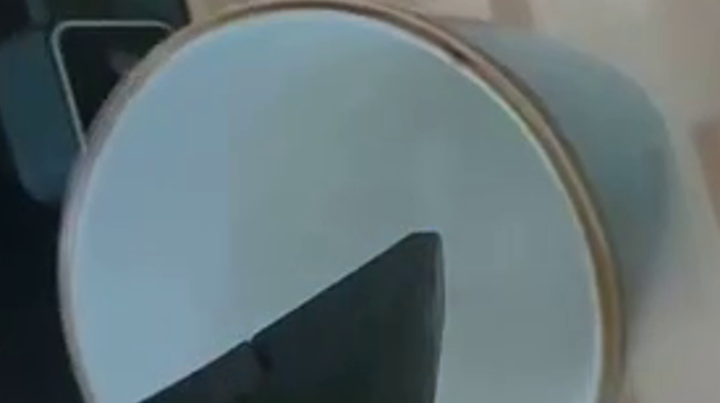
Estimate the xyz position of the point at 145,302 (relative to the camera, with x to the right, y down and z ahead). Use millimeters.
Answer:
(-35, 16, 157)

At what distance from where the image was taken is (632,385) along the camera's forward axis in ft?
0.767

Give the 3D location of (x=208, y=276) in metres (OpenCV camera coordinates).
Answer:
(-0.025, 0.012, 0.157)

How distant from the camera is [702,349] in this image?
221mm

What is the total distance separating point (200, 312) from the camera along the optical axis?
157mm

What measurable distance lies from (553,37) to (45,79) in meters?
0.134

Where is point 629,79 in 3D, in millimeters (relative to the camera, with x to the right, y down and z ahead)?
(72, -32, 218)

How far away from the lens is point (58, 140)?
0.800 ft

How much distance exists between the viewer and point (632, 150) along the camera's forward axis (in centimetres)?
22.0

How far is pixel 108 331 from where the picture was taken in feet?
0.514

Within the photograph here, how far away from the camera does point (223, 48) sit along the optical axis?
0.449 ft

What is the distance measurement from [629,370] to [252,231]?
128 mm

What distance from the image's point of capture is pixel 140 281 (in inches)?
6.15

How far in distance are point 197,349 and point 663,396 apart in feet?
0.441

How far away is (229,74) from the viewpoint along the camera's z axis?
0.141 metres
